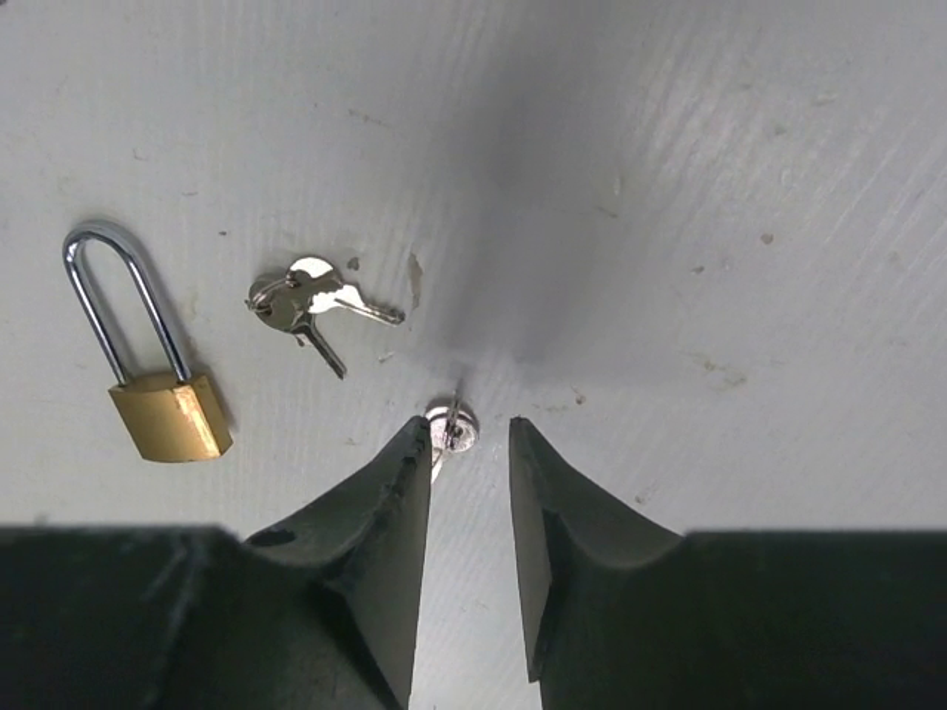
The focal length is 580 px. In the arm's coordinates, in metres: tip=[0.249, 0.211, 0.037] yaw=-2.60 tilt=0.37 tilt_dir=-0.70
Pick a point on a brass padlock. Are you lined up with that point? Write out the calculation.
Brass padlock: pixel (172, 414)
Spot straight below the gripper: (479, 386)
Offset right in the picture ≈ -0.090 m
Offset up in the picture ≈ -0.010 m
Picture right, in the arm's axes = (cos(yaw), sin(yaw)) = (cos(-2.60), sin(-2.60)) = (-0.857, -0.516)
Picture up, in the arm's axes = (-sin(yaw), cos(yaw)) = (0.516, -0.857)
Move = offset right × picture right + offset up × picture up = -0.090 × (-0.857, -0.516) + (-0.010) × (0.516, -0.857) = (0.072, 0.055) m
New position = tip + move = (0.249, 0.211) + (0.072, 0.055) = (0.321, 0.266) m
Length of the move = √(0.072² + 0.055²) = 0.091 m
Lined up (within 0.02 m)? 0.091 ≥ 0.02, so no
